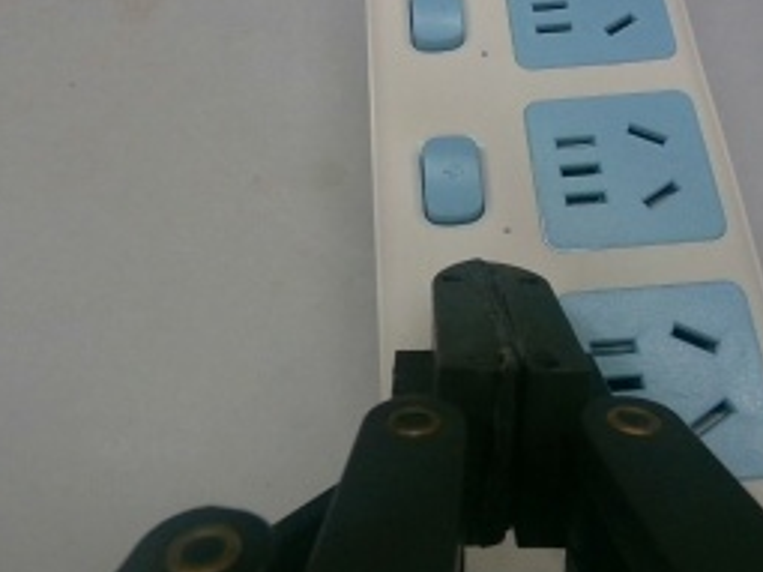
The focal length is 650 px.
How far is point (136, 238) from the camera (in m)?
0.158
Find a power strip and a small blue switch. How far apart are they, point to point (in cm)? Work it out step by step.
Power strip: pixel (552, 169), depth ≈ 12.6 cm
Small blue switch: pixel (453, 154), depth ≈ 12.7 cm
Difference across the image ≈ 1.9 cm
Depth difference = 12.7 − 12.6 = 0.1 cm
Total distance = √(difference across the image² + depth difference²) = √(1.9² + 0.1²) = 1.9 cm
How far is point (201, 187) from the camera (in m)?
0.163
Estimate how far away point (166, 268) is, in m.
0.155
